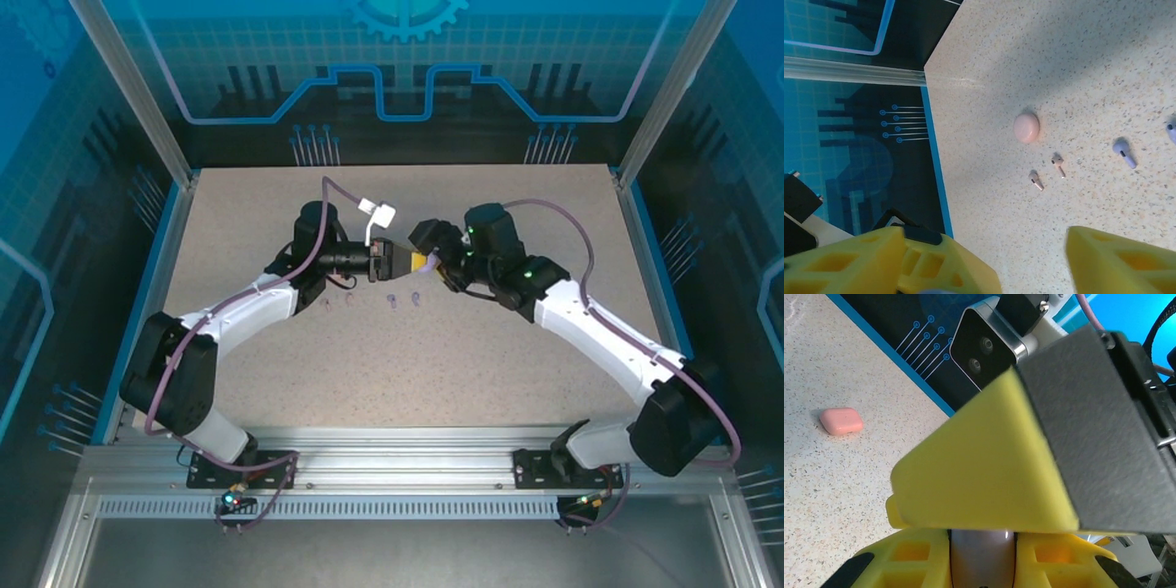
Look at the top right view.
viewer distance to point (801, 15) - 51.3 cm
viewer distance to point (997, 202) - 48.6 cm
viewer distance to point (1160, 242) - 24.9 cm
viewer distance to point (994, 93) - 47.1 cm
